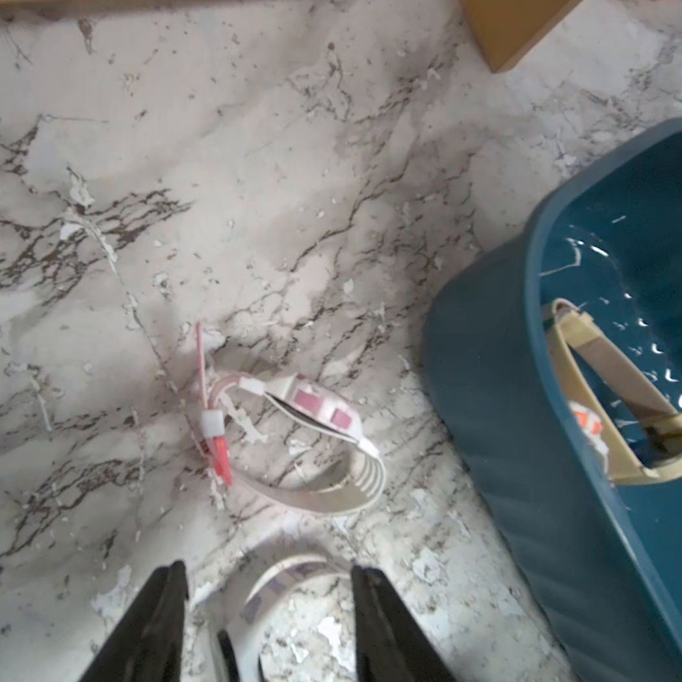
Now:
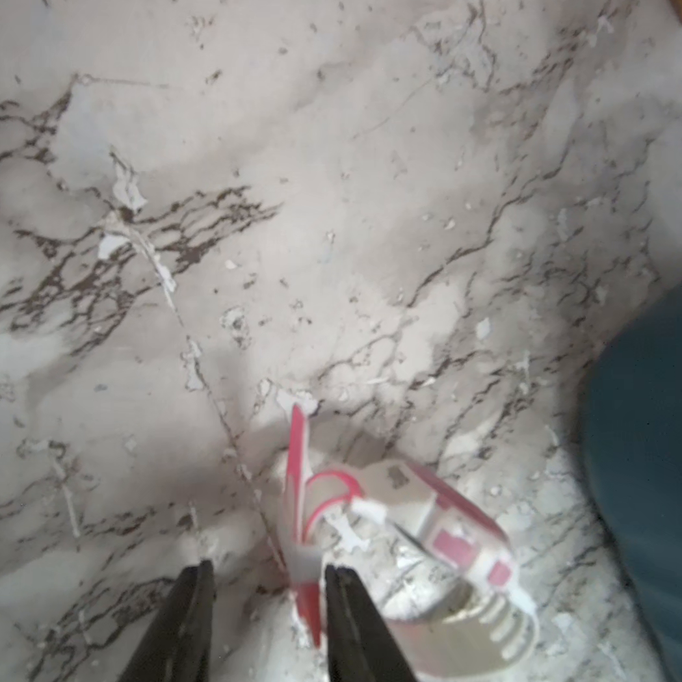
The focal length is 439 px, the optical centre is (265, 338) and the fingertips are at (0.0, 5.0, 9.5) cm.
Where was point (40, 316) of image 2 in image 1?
[19, 278]
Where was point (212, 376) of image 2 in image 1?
[146, 320]
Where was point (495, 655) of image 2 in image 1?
[361, 497]
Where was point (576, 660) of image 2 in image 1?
[430, 523]
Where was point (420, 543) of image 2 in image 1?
[286, 403]
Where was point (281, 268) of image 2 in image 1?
[195, 245]
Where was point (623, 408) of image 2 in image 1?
[443, 333]
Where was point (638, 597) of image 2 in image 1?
[474, 476]
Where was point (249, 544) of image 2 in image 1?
[177, 437]
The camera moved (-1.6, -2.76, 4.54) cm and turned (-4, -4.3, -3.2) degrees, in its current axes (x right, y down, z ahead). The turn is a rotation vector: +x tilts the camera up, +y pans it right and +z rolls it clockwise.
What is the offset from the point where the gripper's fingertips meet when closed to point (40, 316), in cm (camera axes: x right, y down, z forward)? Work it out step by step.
In image 1: (19, 278)
Lens distortion: small
Corrected for the turn = (19, 278) rotated by (4, 4.3, 3.2) degrees = (62, 237)
Shift in y = 237 - 316 = -79 px
Pixels from centre = 237 - 338 = -101 px
Depth = (focal length × move down - pixels from centre × move ahead) / shift = (439 × (-2.76) - (-101) × 4.54) / (-79) = (-1211.64 - (-458.54)) / (-79) = -753.1 / (-79) = 9.5 cm
Right of the camera = (x - centre x) × depth / focal length = (40 - 265) × 9.5 / 439 = -4.9 cm
Down from the camera = (y - centre y) × depth / focal length = (316 - 338) × 9.5 / 439 = -0.5 cm
From the fingertips = (right, down, depth) - fingertips = (-4.9, -0.5, 9.5) - (0.0, 5.0, 9.5) = (-4.9, -5.5, 0.0) cm
Between the fingers? no
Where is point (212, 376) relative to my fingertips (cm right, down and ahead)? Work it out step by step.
In image 1: (146, 320)
Lens distortion: small
Corrected for the turn = (146, 320) rotated by (4, 4.3, 3.2) degrees = (182, 284)
Shift in y = 284 - 376 = -92 px
Pixels from centre = 284 - 338 = -54 px
Depth = (focal length × move down - pixels from centre × move ahead) / shift = (439 × (-2.76) - (-54) × 4.54) / (-92) = (-1211.64 - (-245.16)) / (-92) = -966.48 / (-92) = 10.5 cm
Right of the camera = (x - centre x) × depth / focal length = (212 - 265) × 10.5 / 439 = -1.3 cm
Down from the camera = (y - centre y) × depth / focal length = (376 - 338) × 10.5 / 439 = 0.9 cm
From the fingertips = (right, down, depth) - fingertips = (-1.3, 0.9, 10.5) - (0.0, 5.0, 9.5) = (-1.3, -4.1, 1.0) cm
Between the fingers? no
